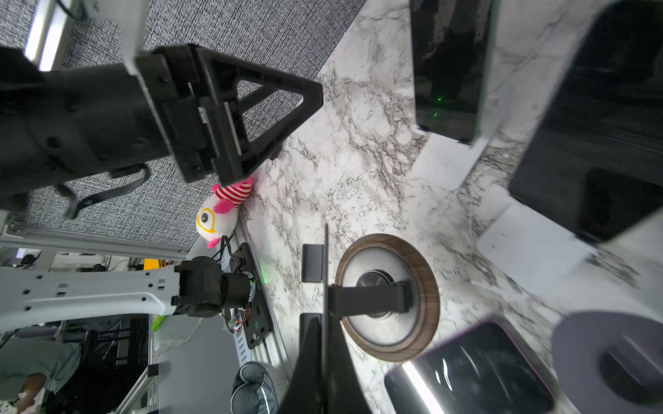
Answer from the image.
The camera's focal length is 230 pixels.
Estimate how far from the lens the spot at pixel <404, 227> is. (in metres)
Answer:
0.325 m
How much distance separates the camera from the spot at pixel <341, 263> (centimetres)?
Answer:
20.9 cm
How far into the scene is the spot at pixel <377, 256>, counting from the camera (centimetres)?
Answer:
19.0 cm
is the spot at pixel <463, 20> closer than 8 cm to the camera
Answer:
no
